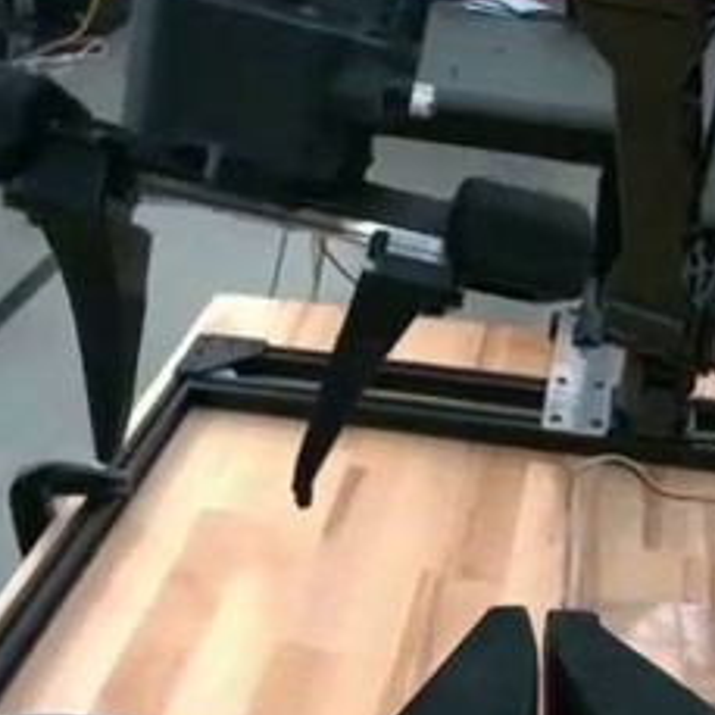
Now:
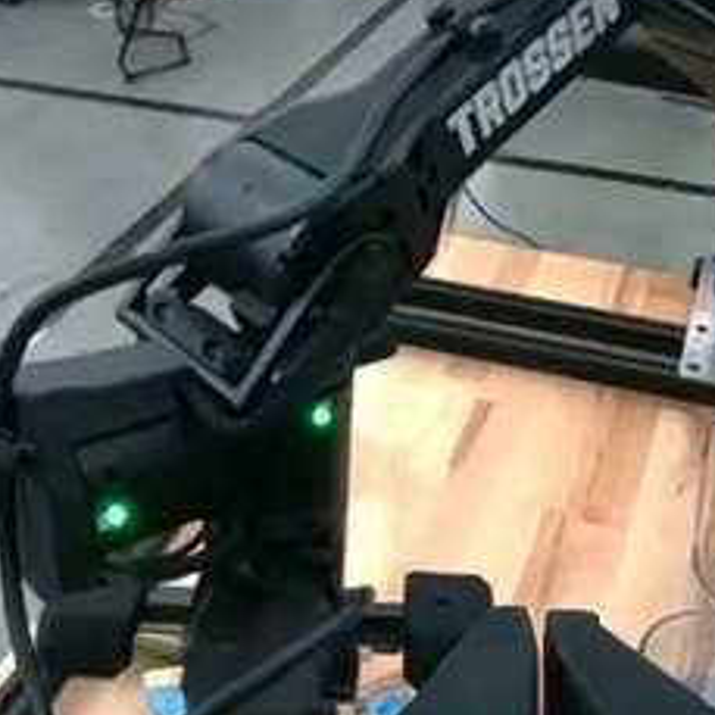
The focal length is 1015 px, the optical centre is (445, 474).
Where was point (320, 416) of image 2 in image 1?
moved
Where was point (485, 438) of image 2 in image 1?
[358, 505]
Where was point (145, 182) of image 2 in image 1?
[6, 262]
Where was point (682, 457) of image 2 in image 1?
[551, 508]
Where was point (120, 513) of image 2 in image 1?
moved
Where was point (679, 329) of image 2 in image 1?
[540, 382]
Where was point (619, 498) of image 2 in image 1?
[494, 553]
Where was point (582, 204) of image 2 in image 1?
hidden
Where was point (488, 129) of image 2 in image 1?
moved
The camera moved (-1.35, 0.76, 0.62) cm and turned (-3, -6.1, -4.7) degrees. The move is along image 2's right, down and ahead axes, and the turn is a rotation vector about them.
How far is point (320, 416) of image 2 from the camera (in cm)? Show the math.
In image 1: it moved, so can't triangulate
Estimated depth ≈ 35.6 cm
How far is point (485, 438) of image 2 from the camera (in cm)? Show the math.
In image 1: (358, 505)
Lens distortion: small
Without the rotation = (358, 505) rotated by (3, 6.1, 4.7) degrees = (466, 449)
Shift in x = 466 - 485 = -19 px
Pixels from centre = 466 - 445 = 21 px
Depth = (focal length × move right - pixels from centre × move ahead) / shift = (1015 × (-1.35) - 21 × 0.62) / (-19) = (-1370.25 - 13.02) / (-19) = -1383.27 / (-19) = 72.8 cm
